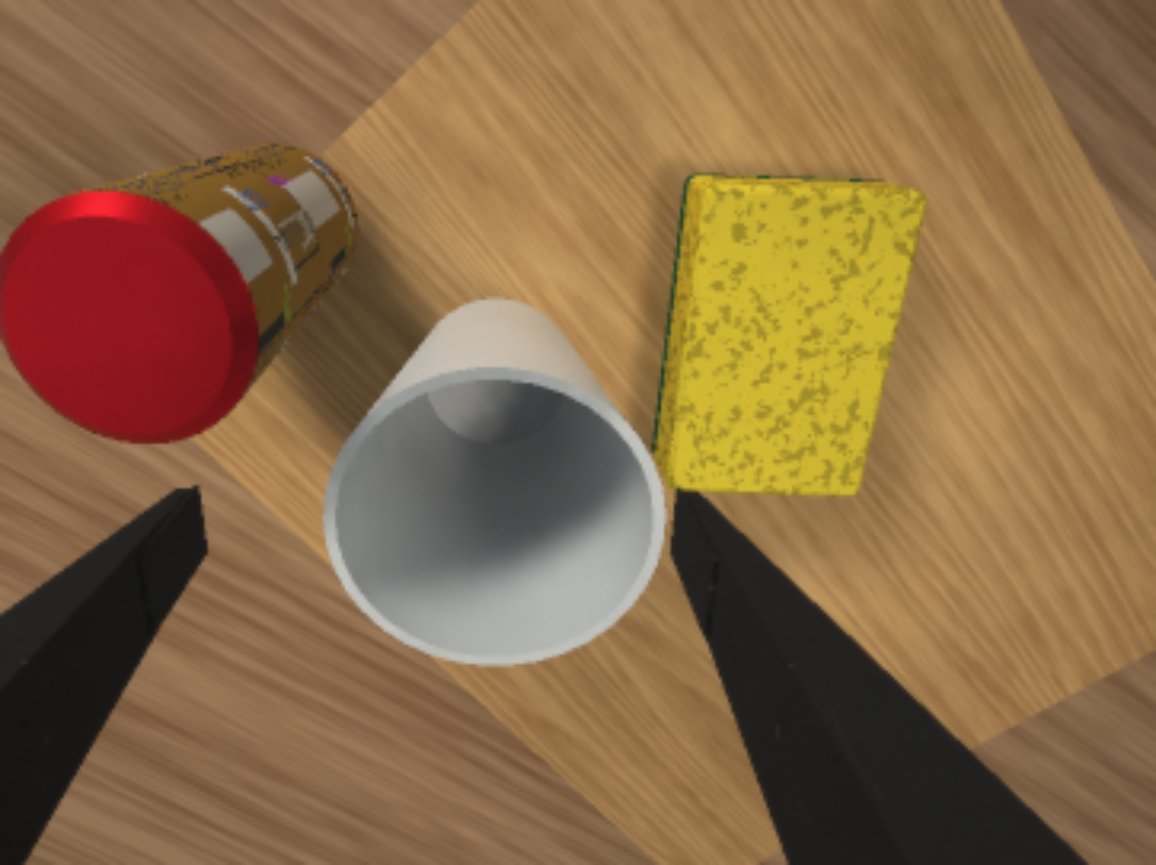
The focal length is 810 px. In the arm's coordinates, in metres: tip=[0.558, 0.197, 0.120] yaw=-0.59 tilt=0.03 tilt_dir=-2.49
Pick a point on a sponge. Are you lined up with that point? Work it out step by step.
Sponge: at (780, 330)
Going straight down, the gripper lands at: (467, 319)
Gap right in the picture ≈ 0.103 m
Gap up in the picture ≈ 0.005 m
Picture right, in the arm's axes = (cos(yaw), sin(yaw)) = (cos(-0.59), sin(-0.59)) = (0.831, -0.556)
Picture up, in the arm's axes = (-sin(yaw), cos(yaw)) = (0.556, 0.831)
Move = gap right * picture right + gap up * picture up = 0.103 * (0.831, -0.556) + 0.005 * (0.556, 0.831) = (0.088, -0.053) m
Goal = tip + move = (0.558, 0.197) + (0.088, -0.053) = (0.646, 0.144) m
Distance to move = sqrt(0.088^2 + (-0.053)^2) = 0.103 m
Lined up (within 0.02 m)? 0.103 >= 0.02, so no
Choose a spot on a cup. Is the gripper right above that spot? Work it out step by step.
Cup: at (493, 496)
Going straight down, the gripper lands at: (467, 319)
Gap right in the picture ≈ 0.010 m
Gap up in the picture ≈ -0.054 m
Picture right, in the arm's axes = (cos(yaw), sin(yaw)) = (cos(-0.59), sin(-0.59)) = (0.831, -0.556)
Picture up, in the arm's axes = (-sin(yaw), cos(yaw)) = (0.556, 0.831)
Move = gap right * picture right + gap up * picture up = 0.010 * (0.831, -0.556) + (-0.054) * (0.556, 0.831) = (-0.022, -0.050) m
Goal = tip + move = (0.558, 0.197) + (-0.022, -0.050) = (0.536, 0.147) m
Distance to move = sqrt((-0.022)^2 + (-0.050)^2) = 0.055 m
Lined up (within 0.02 m)? 0.055 >= 0.02, so no
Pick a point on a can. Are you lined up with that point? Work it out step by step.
Can: at (170, 288)
Going straight down, the gripper lands at: (467, 319)
Gap right in the picture ≈ -0.052 m
Gap up in the picture ≈ 0.042 m
Picture right, in the arm's axes = (cos(yaw), sin(yaw)) = (cos(-0.59), sin(-0.59)) = (0.831, -0.556)
Picture up, in the arm's axes = (-sin(yaw), cos(yaw)) = (0.556, 0.831)
Move = gap right * picture right + gap up * picture up = -0.052 * (0.831, -0.556) + 0.042 * (0.556, 0.831) = (-0.020, 0.064) m
Goal = tip + move = (0.558, 0.197) + (-0.020, 0.064) = (0.538, 0.261) m
Distance to move = sqrt((-0.020)^2 + 0.064^2) = 0.067 m
Lined up (within 0.02 m)? 0.067 >= 0.02, so no
